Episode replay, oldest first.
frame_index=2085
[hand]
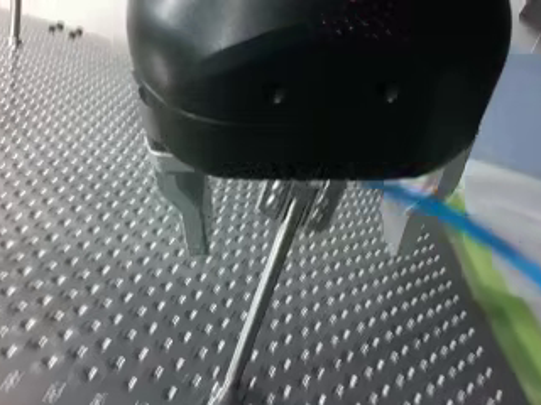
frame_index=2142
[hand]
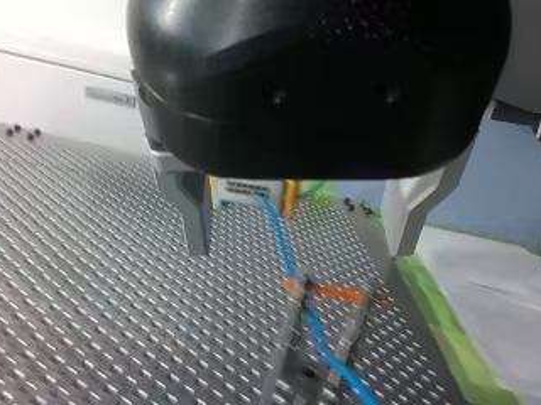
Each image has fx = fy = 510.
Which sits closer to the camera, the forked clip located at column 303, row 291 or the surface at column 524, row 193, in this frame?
The forked clip located at column 303, row 291
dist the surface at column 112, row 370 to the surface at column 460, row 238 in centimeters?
Roughly 65.2 cm
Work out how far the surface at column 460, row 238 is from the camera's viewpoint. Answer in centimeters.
Roughly 85.0 cm
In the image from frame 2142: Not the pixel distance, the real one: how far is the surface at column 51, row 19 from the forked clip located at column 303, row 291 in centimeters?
Roughly 96.8 cm
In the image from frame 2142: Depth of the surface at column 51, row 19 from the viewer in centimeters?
Roughly 116.2 cm
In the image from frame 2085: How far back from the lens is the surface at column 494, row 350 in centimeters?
Roughly 36.8 cm
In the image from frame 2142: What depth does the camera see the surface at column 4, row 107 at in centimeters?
Roughly 121.0 cm
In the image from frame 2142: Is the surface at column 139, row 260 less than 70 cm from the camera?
Yes
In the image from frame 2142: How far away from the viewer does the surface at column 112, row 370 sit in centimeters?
Roughly 35.8 cm
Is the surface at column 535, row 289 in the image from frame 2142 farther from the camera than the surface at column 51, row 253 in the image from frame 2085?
Yes
